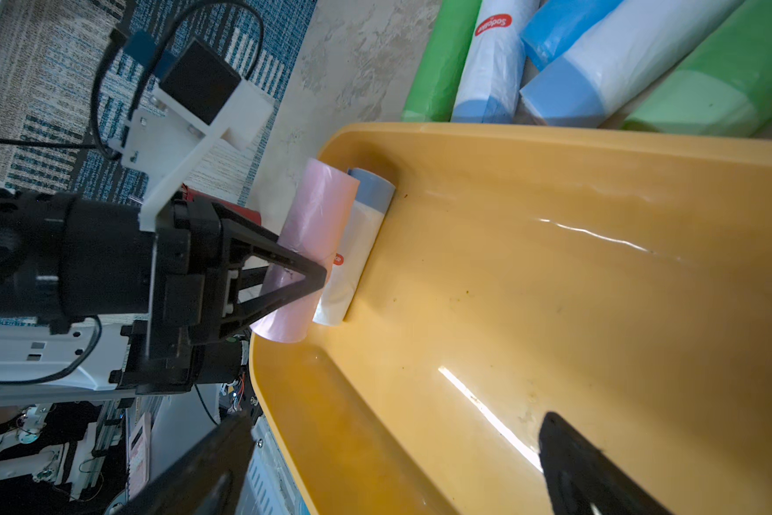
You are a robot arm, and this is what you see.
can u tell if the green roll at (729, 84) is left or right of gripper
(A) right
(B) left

(A) right

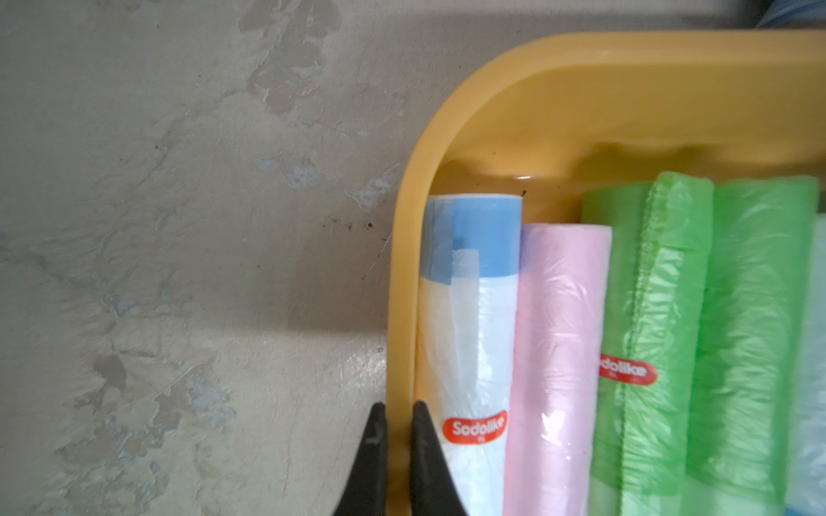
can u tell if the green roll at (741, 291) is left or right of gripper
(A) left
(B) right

(B) right

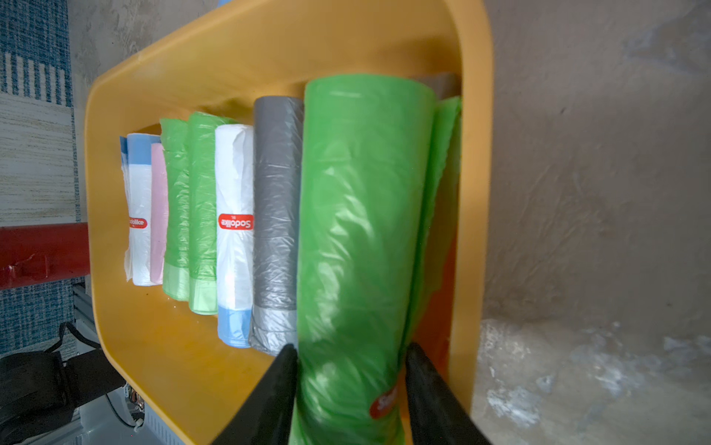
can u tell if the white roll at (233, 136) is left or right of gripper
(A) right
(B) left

(B) left

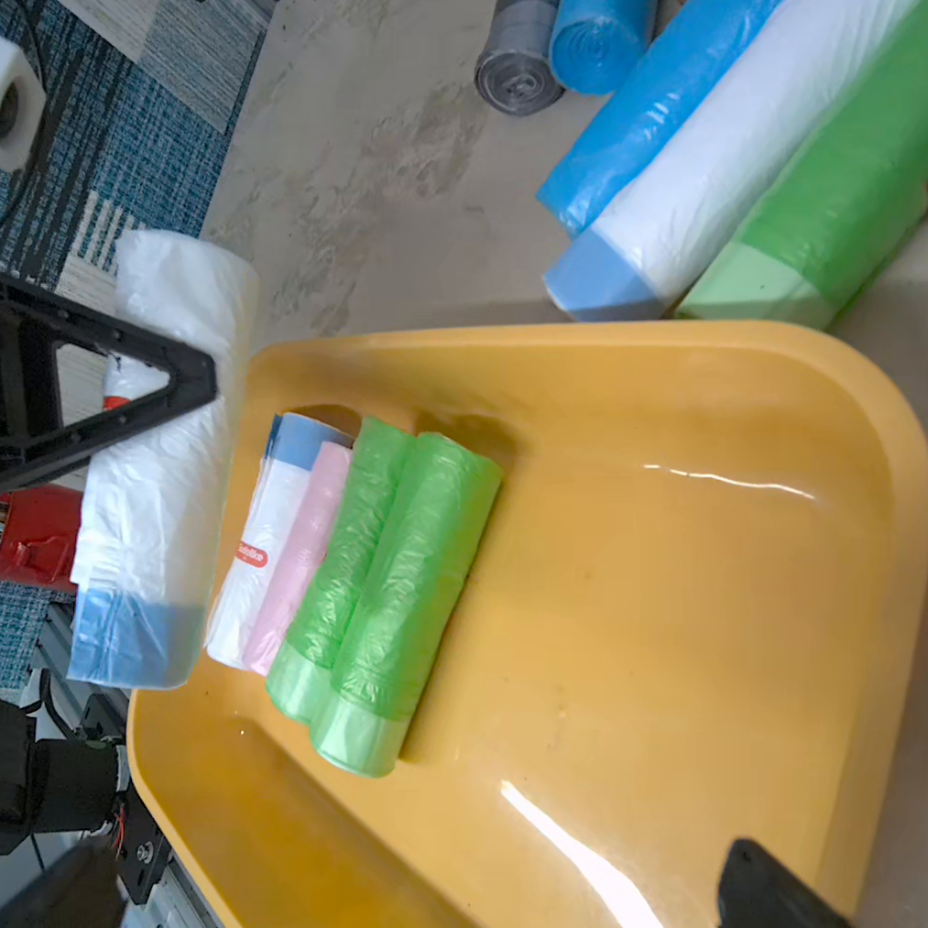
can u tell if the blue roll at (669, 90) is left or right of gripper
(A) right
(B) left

(A) right

